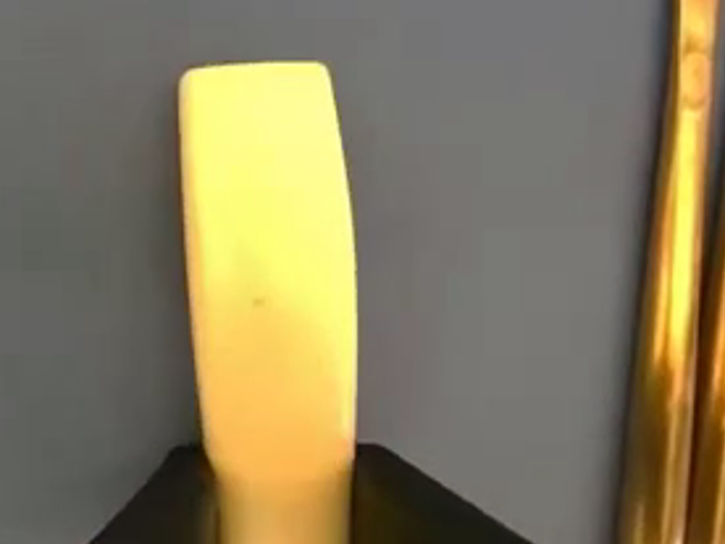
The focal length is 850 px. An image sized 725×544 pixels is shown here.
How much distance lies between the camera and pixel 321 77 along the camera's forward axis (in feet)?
0.339

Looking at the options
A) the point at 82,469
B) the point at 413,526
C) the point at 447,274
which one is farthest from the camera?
the point at 447,274

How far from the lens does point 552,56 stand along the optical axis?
12.7 centimetres

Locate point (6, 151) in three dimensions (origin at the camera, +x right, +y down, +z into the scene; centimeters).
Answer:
(-4.2, -1.4, 9.6)

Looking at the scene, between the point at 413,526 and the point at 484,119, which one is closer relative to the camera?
the point at 413,526

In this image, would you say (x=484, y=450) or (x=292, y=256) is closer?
(x=292, y=256)

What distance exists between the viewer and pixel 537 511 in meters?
0.132

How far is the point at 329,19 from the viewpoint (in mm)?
112

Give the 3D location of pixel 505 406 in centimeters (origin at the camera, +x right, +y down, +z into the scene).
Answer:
(2.0, 2.0, 12.8)

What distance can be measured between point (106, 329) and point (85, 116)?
2.6 cm

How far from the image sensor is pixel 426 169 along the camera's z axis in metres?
0.120

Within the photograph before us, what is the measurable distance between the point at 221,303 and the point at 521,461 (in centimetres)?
5.7

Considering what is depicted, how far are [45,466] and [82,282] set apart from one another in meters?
0.024

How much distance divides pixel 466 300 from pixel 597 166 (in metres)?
0.028

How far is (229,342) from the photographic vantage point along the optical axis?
0.318ft

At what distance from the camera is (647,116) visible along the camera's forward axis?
13.5cm

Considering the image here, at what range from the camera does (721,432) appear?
137 millimetres

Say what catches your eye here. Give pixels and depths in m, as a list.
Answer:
- brown utensils [681, 245]: 0.132 m
- pale yellow knife [269, 274]: 0.098 m
